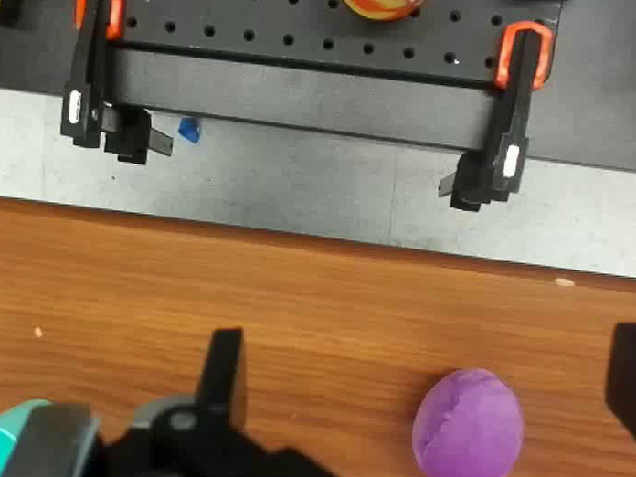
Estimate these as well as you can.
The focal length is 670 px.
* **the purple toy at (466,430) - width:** 2.5 inches
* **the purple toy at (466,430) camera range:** 13.6 inches
